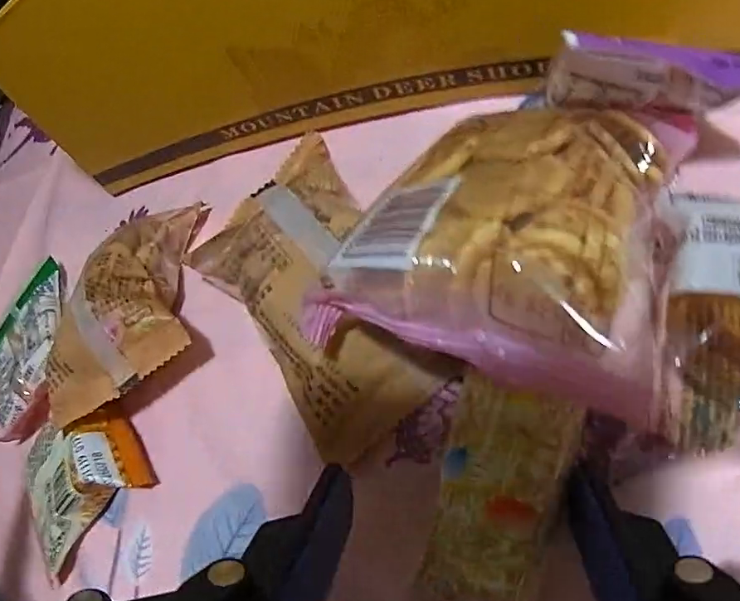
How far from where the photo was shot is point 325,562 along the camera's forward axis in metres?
0.094

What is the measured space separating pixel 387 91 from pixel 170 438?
148mm

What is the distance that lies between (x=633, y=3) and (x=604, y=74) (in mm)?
53

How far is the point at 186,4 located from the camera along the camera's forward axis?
146 millimetres

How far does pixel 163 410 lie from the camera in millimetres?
173

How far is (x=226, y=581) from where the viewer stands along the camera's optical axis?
0.072 meters

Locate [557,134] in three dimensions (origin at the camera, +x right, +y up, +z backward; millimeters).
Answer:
(43, 40, -111)

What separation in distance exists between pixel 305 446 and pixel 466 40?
0.142 metres

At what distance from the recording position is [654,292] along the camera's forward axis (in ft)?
0.320

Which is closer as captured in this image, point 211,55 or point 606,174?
point 606,174

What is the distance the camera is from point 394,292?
99 mm

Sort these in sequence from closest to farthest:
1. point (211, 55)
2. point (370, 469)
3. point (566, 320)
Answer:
point (566, 320) → point (370, 469) → point (211, 55)

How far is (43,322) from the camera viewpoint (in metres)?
0.196

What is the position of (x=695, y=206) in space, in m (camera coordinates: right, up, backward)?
(0.080, 0.026, -0.108)

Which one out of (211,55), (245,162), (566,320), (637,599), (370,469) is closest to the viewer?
(637,599)

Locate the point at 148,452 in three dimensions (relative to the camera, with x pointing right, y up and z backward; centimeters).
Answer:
(-8.2, -5.2, -16.8)

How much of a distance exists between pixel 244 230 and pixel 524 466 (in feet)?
0.368

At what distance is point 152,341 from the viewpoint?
153 millimetres

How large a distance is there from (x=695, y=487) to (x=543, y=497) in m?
0.045

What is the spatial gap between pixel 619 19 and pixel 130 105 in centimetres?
19.0

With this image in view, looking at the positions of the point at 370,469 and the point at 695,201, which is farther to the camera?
the point at 370,469

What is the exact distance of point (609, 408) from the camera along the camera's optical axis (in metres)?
0.091
